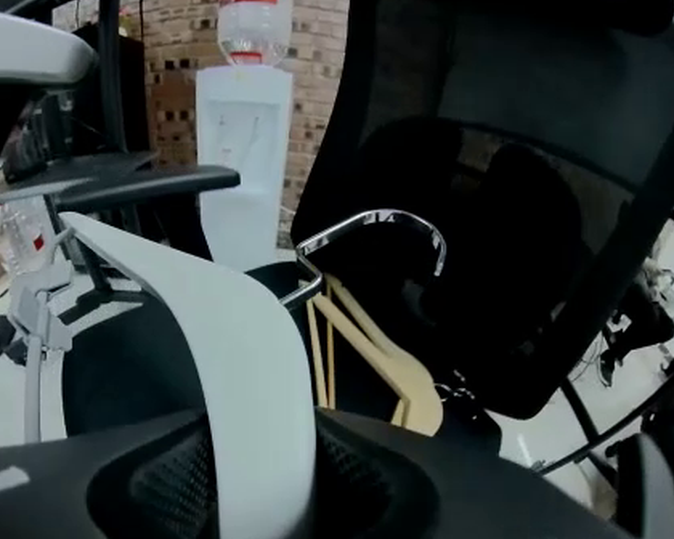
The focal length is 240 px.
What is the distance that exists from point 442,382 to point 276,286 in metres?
0.286

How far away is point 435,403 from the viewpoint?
0.919ft

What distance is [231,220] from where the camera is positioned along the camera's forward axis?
2.677 feet

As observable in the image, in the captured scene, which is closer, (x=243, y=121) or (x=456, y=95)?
(x=456, y=95)

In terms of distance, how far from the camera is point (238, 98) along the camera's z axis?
600 millimetres

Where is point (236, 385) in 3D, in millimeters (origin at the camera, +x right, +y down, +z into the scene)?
(-29, 36, 65)

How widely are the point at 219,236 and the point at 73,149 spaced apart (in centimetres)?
56.0

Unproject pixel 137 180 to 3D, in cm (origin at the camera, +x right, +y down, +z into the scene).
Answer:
(-22.4, -11.2, 21.4)

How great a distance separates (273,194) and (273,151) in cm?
14.5

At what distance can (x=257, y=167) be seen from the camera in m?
0.736

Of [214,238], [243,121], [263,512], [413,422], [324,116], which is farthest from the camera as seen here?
[324,116]

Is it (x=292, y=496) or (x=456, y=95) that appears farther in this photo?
(x=456, y=95)

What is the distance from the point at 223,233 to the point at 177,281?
842 mm

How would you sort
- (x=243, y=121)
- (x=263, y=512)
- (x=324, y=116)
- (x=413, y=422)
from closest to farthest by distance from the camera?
(x=263, y=512) → (x=413, y=422) → (x=243, y=121) → (x=324, y=116)

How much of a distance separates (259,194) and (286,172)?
1.244 feet

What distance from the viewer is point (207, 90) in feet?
1.852

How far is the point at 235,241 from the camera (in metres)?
0.863

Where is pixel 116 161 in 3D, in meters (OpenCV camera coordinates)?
(-0.409, -0.229, 0.329)

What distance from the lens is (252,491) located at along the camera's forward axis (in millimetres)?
54

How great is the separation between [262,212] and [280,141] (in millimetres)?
249

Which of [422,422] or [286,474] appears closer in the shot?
[286,474]

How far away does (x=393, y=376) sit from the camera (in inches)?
11.74

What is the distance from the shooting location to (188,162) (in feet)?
3.169
